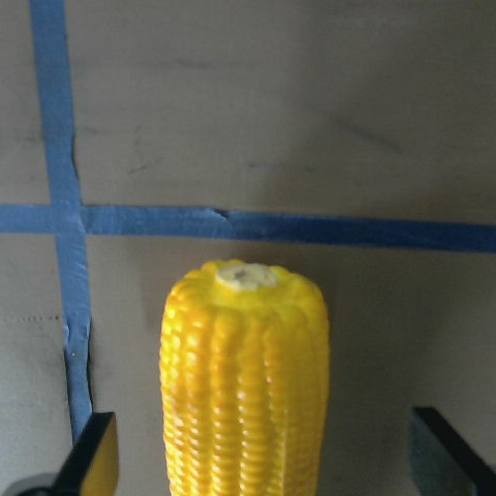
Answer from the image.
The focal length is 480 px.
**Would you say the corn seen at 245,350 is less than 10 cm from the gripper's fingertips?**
yes

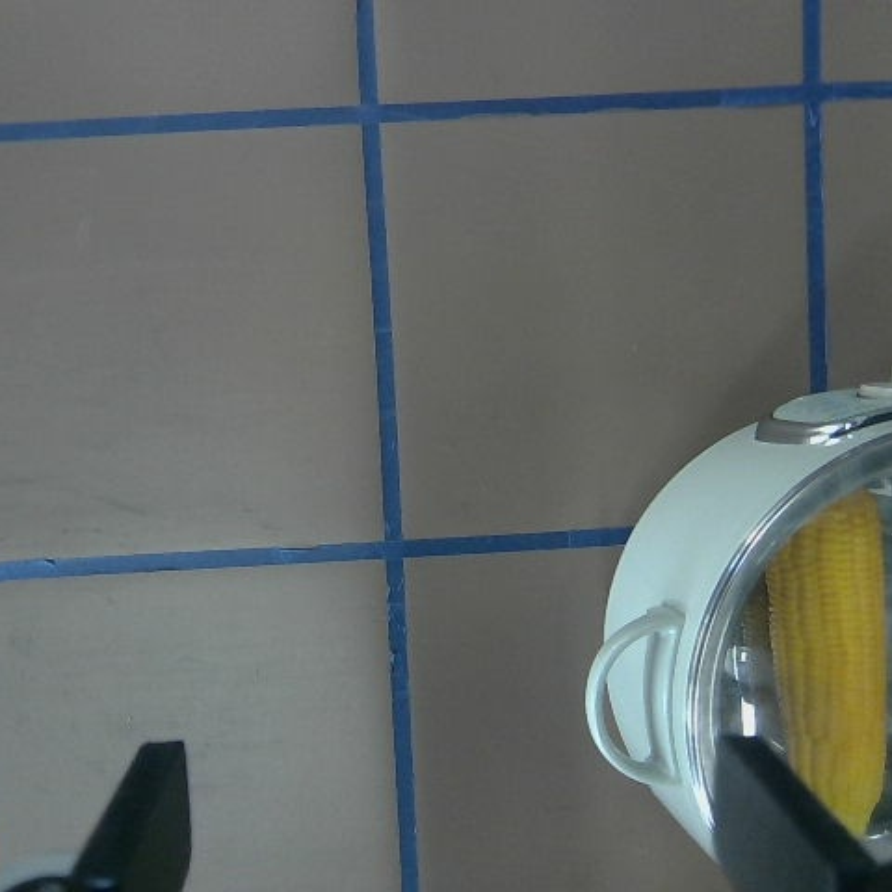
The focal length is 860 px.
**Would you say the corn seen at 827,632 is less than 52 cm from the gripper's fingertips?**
yes

